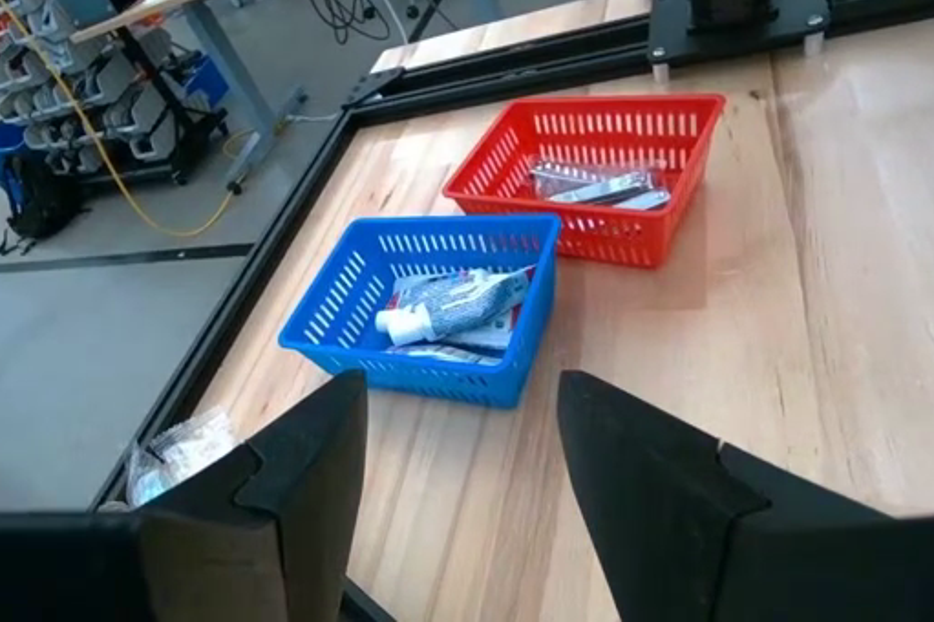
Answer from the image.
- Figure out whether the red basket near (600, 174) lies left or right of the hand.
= right
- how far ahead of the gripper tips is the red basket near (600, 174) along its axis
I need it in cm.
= 34.0
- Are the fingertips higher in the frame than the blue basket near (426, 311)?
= no
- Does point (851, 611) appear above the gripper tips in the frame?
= no
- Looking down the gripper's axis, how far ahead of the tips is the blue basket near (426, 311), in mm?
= 242
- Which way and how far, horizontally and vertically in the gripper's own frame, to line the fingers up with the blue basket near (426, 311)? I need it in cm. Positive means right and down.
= -0.3, 7.6
